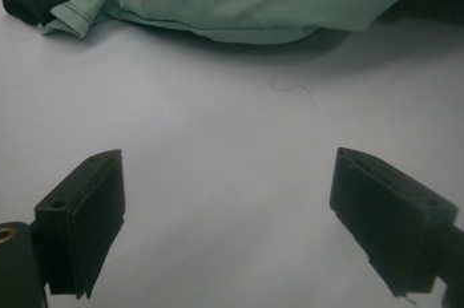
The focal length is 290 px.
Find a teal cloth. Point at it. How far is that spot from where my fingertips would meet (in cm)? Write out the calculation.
Where the fingertips would meet: at (223, 167), depth ≈ 11.4 cm
Teal cloth: at (247, 16), depth ≈ 18.5 cm
Ahead = object depth - fingertip depth = 18.5 - 11.4 = 7.1 cm
Right of the fingertips ≈ 2.2 cm
Down from the fingertips ≈ -9.2 cm
Distance = sqrt(ahead^2 + right^2 + down^2) = sqrt(7.1^2 + 2.2^2 + (-9.2)^2) = 11.8 cm
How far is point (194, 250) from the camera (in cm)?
12.4
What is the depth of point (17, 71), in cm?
20.8
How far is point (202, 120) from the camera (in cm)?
17.1
